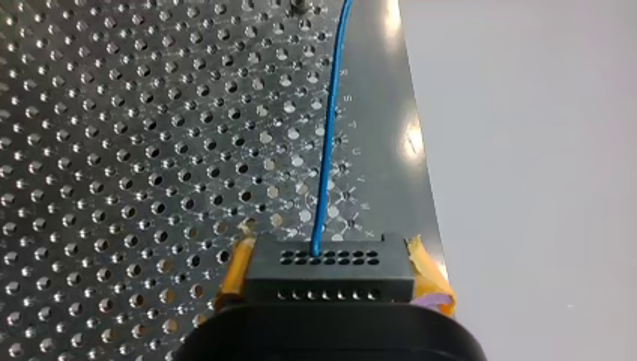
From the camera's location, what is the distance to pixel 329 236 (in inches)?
12.48

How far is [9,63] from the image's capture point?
324mm

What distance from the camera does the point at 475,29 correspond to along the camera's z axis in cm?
34.9

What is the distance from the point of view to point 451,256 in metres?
0.325

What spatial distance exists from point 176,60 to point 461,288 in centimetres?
26.3

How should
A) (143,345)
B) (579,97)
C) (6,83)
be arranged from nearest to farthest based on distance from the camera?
(143,345) → (6,83) → (579,97)

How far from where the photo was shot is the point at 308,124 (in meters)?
0.326

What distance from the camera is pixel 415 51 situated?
0.343 meters

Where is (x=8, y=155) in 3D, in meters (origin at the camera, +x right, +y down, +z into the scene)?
(-0.217, -0.026, 0.315)

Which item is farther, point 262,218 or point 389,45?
point 389,45

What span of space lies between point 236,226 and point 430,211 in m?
0.137

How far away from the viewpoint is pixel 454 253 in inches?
12.82

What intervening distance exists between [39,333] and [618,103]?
446 mm

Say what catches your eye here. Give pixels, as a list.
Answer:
- black connector (331, 277)
- blue cable (326, 151)

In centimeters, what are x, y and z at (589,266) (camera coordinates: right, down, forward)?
(19.7, 5.4, 33.2)

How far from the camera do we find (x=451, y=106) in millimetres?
338

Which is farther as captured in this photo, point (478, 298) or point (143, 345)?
point (478, 298)

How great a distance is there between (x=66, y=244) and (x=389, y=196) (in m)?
0.224
